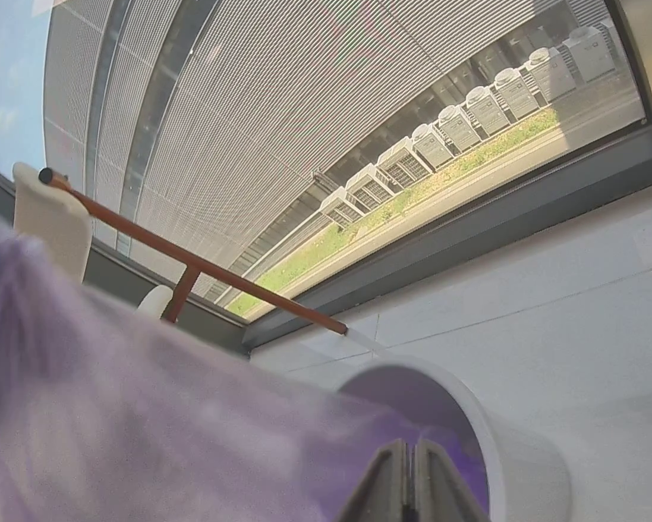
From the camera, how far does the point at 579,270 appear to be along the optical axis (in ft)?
1.11

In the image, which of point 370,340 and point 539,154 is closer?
point 539,154

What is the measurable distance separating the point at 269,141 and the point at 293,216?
0.20 meters

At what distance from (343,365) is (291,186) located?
41.9cm

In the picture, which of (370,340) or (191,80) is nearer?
(191,80)

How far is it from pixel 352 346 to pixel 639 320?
1.895ft

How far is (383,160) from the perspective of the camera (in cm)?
55.7

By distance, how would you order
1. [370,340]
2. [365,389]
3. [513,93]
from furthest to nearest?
[370,340], [513,93], [365,389]

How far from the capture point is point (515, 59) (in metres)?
0.33

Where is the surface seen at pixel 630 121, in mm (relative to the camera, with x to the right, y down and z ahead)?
(441, -232, 298)

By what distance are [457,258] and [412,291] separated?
0.13 meters

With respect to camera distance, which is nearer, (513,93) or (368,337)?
(513,93)

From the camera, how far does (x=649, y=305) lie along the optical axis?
0.23 metres

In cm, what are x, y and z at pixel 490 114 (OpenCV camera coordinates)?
(24.3, -23.6, 41.2)

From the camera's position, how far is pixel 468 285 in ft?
1.67

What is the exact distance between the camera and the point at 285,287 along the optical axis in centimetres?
102.3

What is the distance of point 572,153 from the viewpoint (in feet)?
1.25

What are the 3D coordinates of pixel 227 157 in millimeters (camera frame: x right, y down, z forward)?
(-216, -219, 665)

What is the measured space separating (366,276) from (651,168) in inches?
23.62

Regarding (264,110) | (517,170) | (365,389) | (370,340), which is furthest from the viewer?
(370,340)

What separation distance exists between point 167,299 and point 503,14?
2.170 feet

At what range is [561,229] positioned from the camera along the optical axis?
1.292ft

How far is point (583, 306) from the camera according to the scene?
12.19 inches
